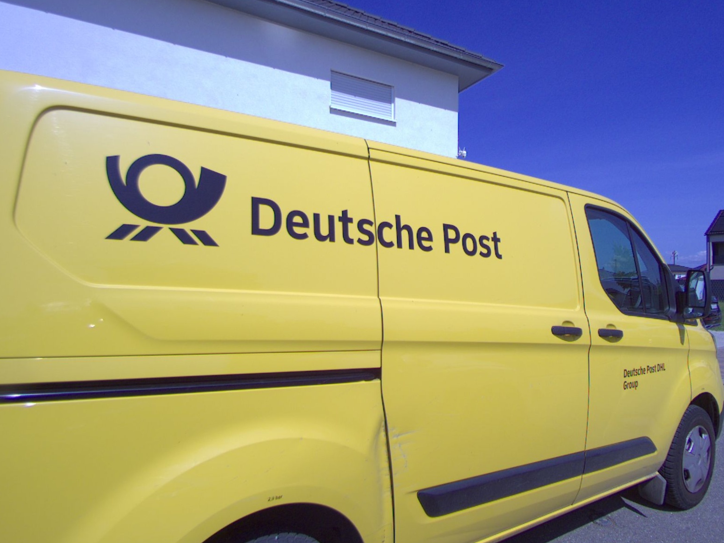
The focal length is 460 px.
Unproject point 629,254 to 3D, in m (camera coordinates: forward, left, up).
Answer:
(2.57, -1.56, 0.09)

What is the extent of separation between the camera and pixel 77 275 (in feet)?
4.48

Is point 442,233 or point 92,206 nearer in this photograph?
point 92,206

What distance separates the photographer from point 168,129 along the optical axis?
1760 millimetres

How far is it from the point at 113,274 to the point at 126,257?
0.19 feet

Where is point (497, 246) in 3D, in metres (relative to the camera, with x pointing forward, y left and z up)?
(2.04, -0.62, 0.11)

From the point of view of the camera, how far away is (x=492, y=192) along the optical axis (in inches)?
82.0

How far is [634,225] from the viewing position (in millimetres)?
2719

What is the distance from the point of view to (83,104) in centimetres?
155

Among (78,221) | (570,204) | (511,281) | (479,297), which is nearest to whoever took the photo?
(78,221)

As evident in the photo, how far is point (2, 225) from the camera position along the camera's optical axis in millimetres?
1297

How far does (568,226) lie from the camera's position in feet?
7.65

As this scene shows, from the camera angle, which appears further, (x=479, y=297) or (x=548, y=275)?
(x=548, y=275)

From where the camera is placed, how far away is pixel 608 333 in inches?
91.9

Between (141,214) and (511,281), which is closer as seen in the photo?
(141,214)

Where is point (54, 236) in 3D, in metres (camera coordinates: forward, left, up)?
(1.35, 0.86, 0.09)

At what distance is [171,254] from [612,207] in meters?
2.40

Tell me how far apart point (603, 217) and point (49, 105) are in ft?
8.25

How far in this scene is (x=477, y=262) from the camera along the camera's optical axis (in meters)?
1.95

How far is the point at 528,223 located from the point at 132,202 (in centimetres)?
167

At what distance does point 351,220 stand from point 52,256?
897mm

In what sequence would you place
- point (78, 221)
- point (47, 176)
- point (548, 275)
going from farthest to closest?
point (548, 275)
point (47, 176)
point (78, 221)

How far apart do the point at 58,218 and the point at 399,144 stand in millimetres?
1130
